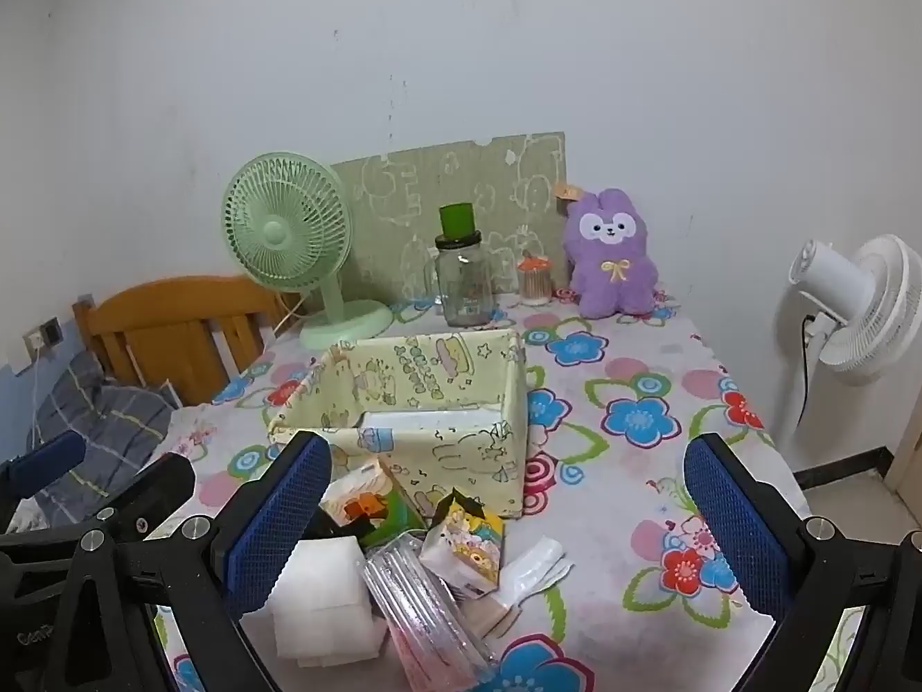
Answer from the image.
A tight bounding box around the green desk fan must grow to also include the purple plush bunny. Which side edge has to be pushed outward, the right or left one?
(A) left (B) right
(B) right
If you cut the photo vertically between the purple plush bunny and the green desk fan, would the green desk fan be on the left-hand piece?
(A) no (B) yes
(B) yes
